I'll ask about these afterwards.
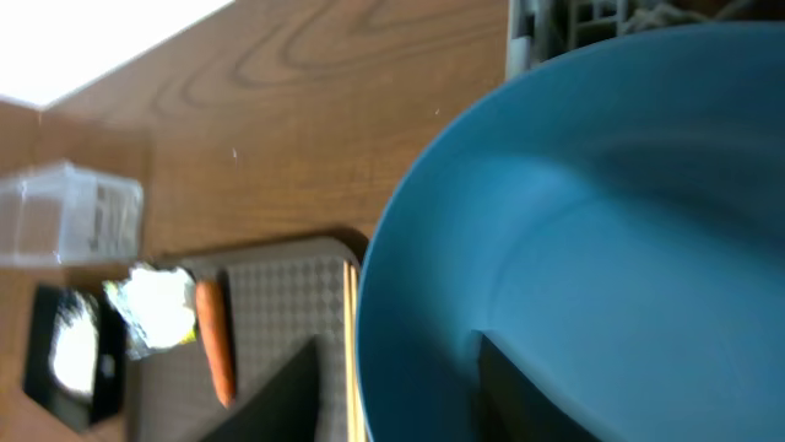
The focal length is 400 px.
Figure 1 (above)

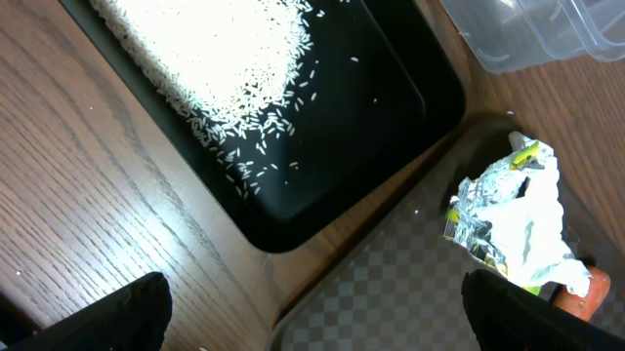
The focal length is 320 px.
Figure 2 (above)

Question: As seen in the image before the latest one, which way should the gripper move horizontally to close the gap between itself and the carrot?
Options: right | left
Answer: left

